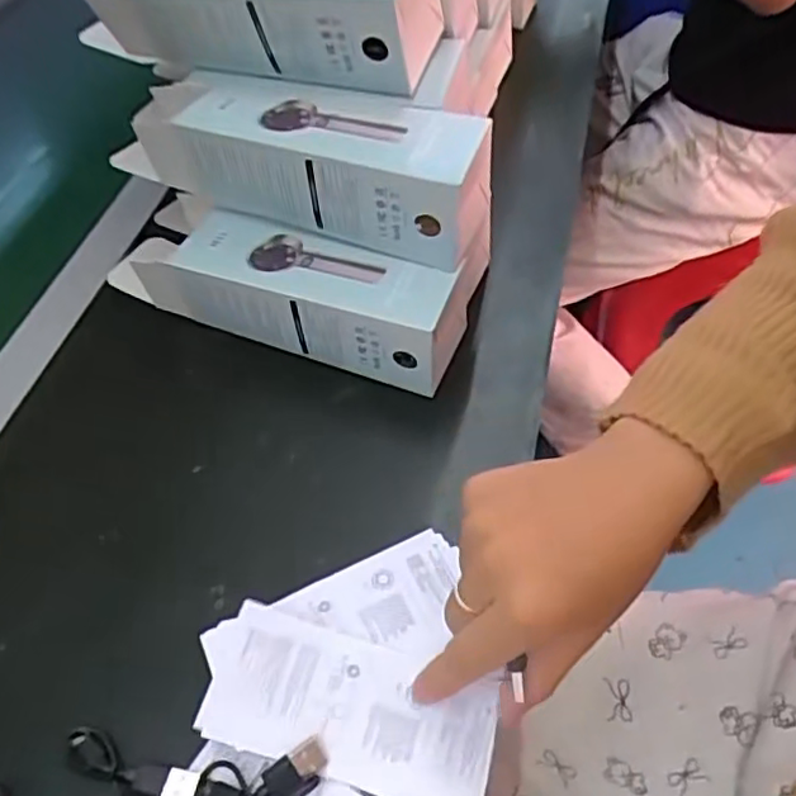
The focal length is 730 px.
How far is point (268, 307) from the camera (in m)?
0.412
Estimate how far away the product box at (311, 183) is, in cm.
42.0
